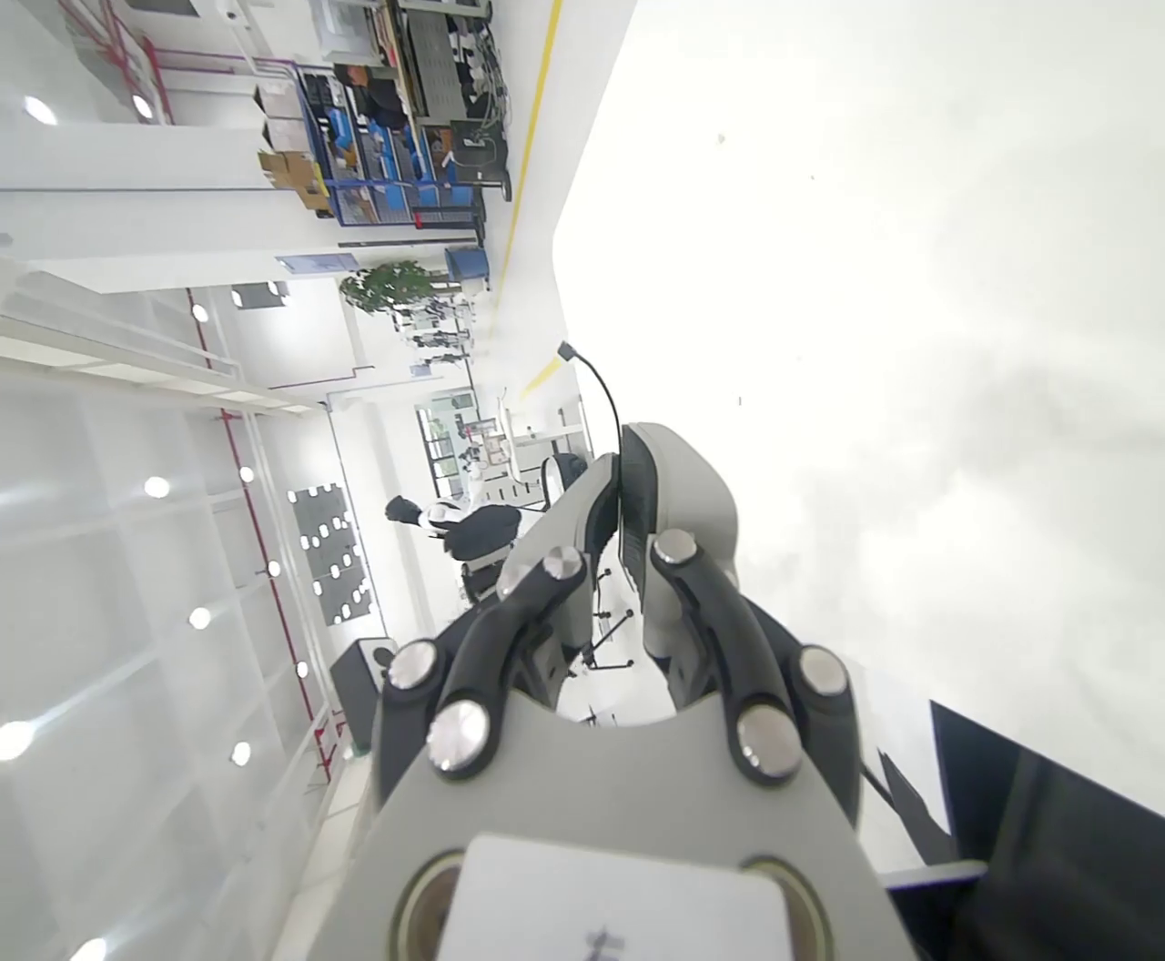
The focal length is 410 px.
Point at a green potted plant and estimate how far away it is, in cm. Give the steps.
Pixel: (390, 285)
Endpoints: (345, 297), (431, 275)
Size in pixels = sqrt((431 - 345)^2 + (297 - 275)^2) = 89 px
Real size: about 115.3 cm
Depth = focal length * real size / size in pixels = 410 * 115.3 / 89 = 531.2 cm
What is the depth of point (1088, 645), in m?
0.176
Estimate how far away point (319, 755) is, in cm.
588.6
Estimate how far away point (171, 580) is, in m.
4.738
